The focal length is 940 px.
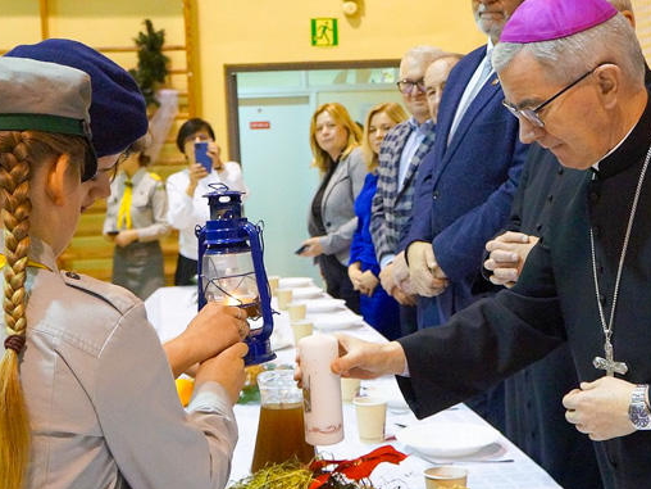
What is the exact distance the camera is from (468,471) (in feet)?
5.78

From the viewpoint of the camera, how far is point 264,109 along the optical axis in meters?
8.86

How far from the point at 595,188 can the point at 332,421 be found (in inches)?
25.7

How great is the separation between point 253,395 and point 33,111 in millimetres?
1526

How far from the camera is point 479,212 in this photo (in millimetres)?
3063

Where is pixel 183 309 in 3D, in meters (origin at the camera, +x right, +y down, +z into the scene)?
(-0.65, 0.30, 4.34)

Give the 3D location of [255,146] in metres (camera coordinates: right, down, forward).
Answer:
(-0.65, -0.90, 8.81)

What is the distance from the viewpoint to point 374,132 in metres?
5.67

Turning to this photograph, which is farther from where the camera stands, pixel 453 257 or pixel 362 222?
pixel 362 222

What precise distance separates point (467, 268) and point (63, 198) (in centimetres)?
211

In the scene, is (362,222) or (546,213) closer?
(546,213)

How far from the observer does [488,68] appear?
10.7 feet

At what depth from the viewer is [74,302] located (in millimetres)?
1095

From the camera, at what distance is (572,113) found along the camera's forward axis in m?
1.60

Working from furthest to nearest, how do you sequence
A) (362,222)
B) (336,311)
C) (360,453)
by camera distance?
(362,222) > (336,311) > (360,453)

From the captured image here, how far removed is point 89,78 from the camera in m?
1.15

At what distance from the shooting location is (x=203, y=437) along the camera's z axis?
1.18 m

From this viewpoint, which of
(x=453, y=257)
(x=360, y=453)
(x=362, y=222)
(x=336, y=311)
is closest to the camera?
(x=360, y=453)

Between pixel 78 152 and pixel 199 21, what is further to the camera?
pixel 199 21

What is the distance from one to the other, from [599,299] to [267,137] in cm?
730

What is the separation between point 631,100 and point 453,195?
165 centimetres

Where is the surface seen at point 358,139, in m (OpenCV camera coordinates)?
(0.21, -0.68, 6.14)

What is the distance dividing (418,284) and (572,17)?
184 cm
